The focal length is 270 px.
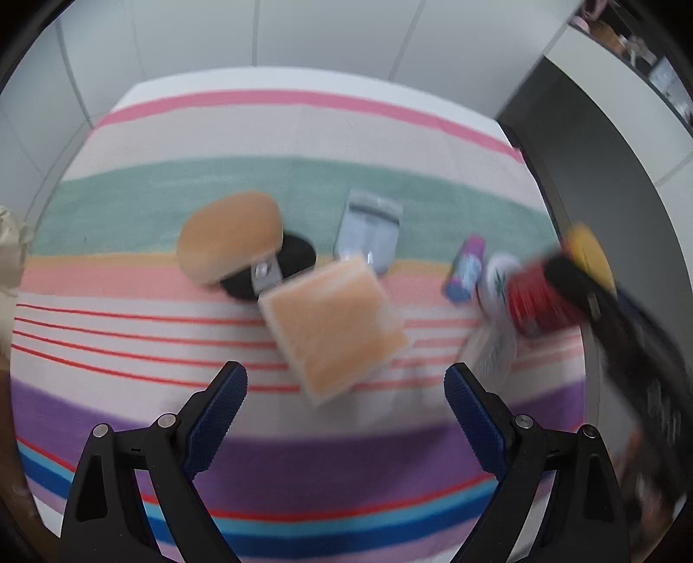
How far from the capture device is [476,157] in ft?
0.789

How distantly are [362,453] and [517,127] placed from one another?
1935 millimetres

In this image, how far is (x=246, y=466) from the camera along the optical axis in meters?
0.117

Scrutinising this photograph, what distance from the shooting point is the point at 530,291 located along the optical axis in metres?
0.124

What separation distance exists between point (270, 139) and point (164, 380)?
0.633ft

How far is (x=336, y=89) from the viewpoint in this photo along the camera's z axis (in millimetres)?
231

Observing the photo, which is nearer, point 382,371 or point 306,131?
point 382,371

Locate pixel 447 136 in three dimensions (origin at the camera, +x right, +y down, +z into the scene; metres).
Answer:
(0.113, -0.173, 0.241)

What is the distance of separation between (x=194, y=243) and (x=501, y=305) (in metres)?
0.199

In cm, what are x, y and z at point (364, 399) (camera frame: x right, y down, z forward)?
(1.2, 6.0, 14.2)

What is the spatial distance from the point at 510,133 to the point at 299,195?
5.700 ft

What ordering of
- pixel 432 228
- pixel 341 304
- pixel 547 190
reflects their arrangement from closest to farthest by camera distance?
pixel 341 304
pixel 432 228
pixel 547 190

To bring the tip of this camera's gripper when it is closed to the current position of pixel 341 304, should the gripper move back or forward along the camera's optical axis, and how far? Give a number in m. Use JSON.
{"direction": "back", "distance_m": 0.021}

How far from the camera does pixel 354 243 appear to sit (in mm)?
157

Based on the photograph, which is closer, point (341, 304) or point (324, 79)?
point (341, 304)

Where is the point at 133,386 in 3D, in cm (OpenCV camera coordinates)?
(-12.5, 5.5, 11.4)

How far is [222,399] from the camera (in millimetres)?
86

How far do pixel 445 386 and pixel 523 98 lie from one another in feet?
6.033

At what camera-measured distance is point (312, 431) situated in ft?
0.429

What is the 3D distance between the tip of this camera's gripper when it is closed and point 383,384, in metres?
0.034

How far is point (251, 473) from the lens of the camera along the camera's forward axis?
116 mm

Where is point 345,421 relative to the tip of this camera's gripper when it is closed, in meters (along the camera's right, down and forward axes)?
(0.001, 0.037, 0.006)

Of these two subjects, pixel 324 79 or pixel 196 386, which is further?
pixel 324 79

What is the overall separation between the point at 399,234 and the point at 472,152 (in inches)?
6.58

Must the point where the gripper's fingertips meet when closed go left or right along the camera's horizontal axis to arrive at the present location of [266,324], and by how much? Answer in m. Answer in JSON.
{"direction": "left", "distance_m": 0.043}

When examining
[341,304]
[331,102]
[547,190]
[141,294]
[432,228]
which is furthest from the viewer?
[547,190]

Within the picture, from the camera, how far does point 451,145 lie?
23.6 centimetres
